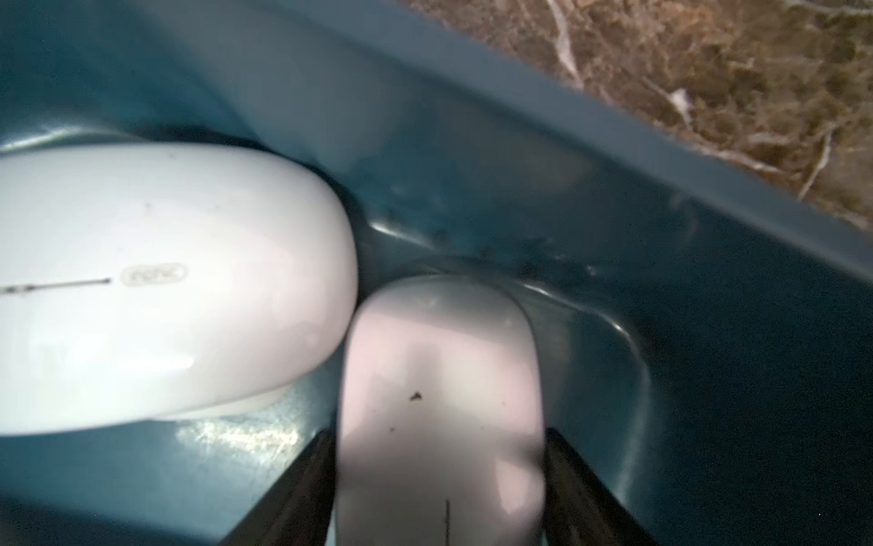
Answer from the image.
sideways and vertical correction to aim the gripper at the white mouse at pixel (180, 268) (inches)?
Answer: left: 2.1 and up: 2.4
